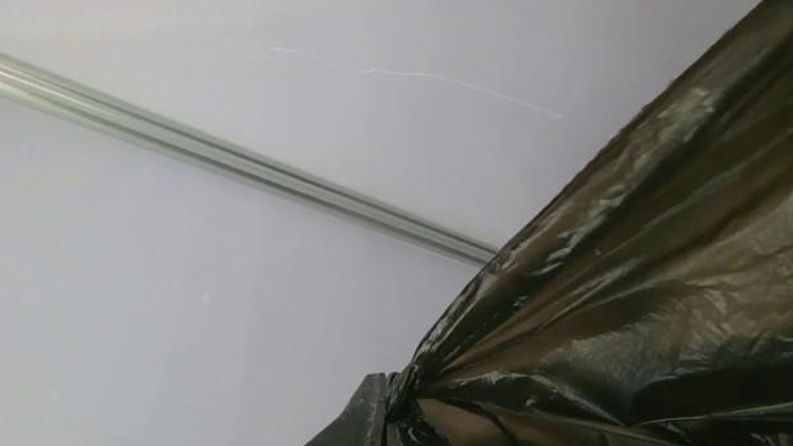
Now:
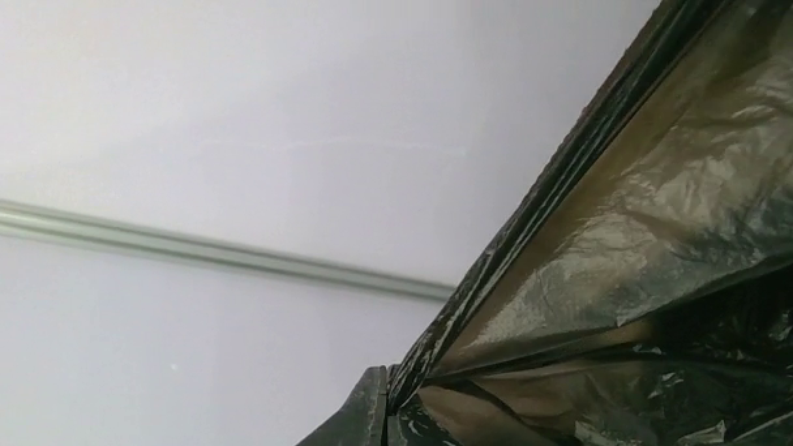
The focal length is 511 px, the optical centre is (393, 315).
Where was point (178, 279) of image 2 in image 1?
[220, 196]
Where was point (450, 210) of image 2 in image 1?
[523, 175]
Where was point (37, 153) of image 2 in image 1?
[88, 24]
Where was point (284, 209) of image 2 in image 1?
[346, 138]
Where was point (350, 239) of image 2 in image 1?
[409, 183]
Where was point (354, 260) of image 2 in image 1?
[407, 206]
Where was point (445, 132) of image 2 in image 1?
[543, 89]
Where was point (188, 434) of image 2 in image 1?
[206, 376]
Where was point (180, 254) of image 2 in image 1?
[227, 168]
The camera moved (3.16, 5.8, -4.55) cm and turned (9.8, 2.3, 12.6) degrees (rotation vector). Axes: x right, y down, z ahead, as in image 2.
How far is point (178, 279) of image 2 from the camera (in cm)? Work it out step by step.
Same point in image 1: (220, 196)
Lens distortion: small
Without the rotation = (220, 196) rotated by (-9.8, -2.3, -12.6) degrees = (188, 326)
Shift in y = 326 - 279 = 47 px
Pixels from centre = 326 - 315 = 11 px
Depth = (focal length * move down - pixels from centre * move ahead) / shift = (511 * 5.8 - 11 * (-4.55)) / 47 = (2963.8 - (-50.05)) / 47 = 3013.85 / 47 = 64.1 cm
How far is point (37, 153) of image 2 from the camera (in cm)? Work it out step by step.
Same point in image 1: (88, 24)
Lens distortion: small
Without the rotation = (88, 24) rotated by (-9.8, -2.3, -12.6) degrees = (36, 194)
Shift in y = 194 - 153 = 41 px
Pixels from centre = 194 - 315 = -121 px
Depth = (focal length * move down - pixels from centre * move ahead) / shift = (511 * 5.8 - (-121) * (-4.55)) / 41 = (2963.8 - 550.55) / 41 = 2413.25 / 41 = 58.9 cm
